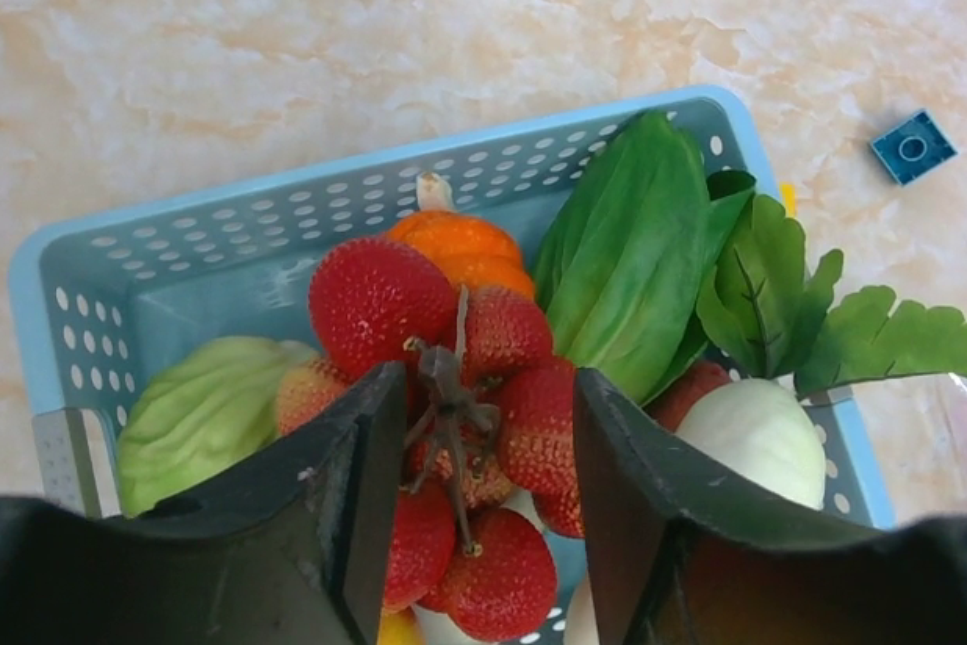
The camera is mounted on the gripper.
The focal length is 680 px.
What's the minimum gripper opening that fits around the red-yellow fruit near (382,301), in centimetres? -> I'd say 3.6 cm.
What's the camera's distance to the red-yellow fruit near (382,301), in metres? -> About 0.173 m.
